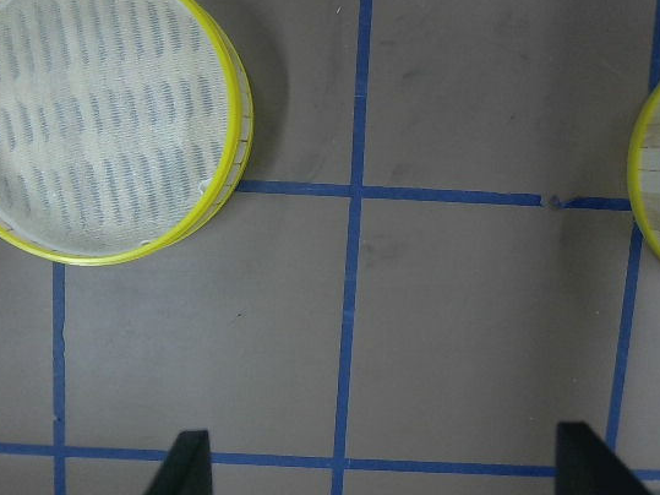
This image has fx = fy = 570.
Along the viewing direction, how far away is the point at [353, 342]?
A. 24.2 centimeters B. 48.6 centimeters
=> B. 48.6 centimeters
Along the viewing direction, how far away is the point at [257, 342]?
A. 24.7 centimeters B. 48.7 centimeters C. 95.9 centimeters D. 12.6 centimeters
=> B. 48.7 centimeters
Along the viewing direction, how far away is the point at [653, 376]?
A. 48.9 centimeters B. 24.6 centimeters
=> A. 48.9 centimeters
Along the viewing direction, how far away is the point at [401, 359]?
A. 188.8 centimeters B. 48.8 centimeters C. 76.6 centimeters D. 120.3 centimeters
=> B. 48.8 centimeters
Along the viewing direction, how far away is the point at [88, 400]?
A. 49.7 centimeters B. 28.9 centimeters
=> A. 49.7 centimeters
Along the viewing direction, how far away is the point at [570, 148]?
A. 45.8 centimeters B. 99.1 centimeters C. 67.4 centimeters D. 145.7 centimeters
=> A. 45.8 centimeters
